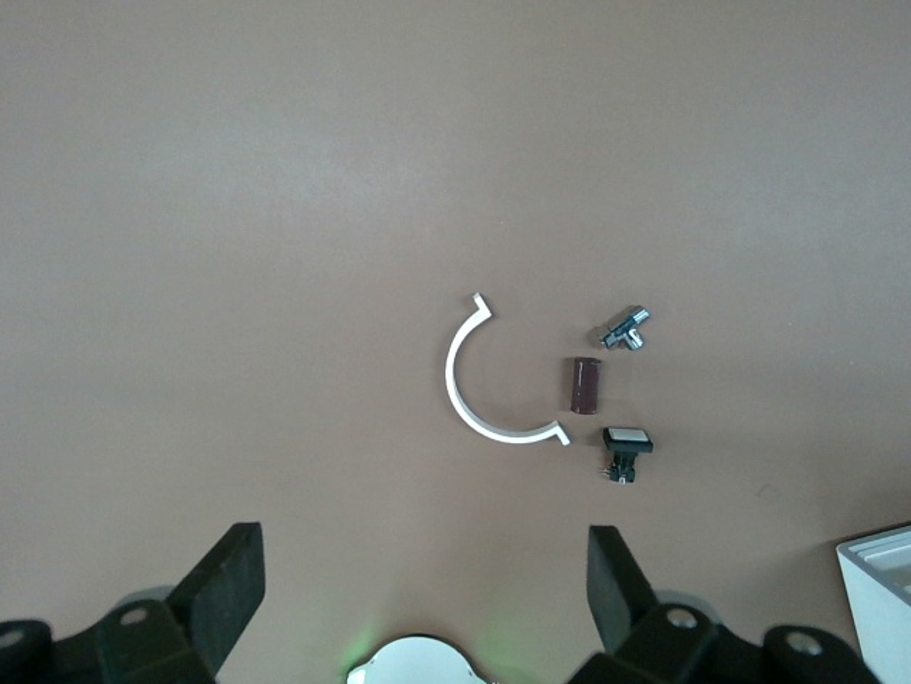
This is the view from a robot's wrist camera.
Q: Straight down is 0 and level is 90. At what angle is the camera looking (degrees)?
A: 10
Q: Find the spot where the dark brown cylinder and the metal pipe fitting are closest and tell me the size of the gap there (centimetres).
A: 1.7
